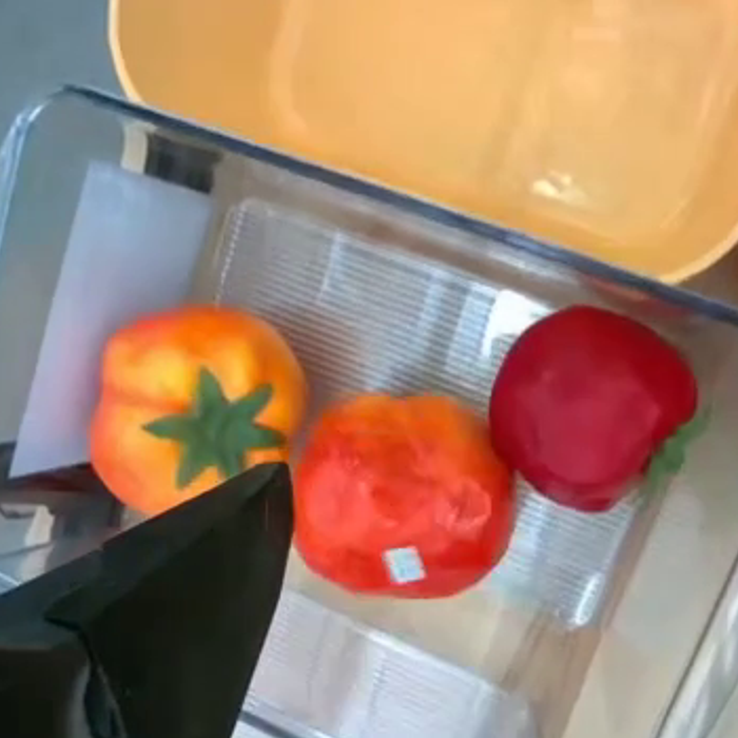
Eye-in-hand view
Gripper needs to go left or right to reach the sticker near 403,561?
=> left
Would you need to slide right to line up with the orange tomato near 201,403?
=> no
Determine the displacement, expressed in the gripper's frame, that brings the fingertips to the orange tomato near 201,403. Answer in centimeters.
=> 9.9 cm left / 3.1 cm down / 11.6 cm forward
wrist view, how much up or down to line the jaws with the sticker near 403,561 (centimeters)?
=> 7.7 cm down
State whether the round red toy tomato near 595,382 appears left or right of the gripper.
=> right
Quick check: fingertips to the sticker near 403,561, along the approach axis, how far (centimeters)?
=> approx. 9.3 cm
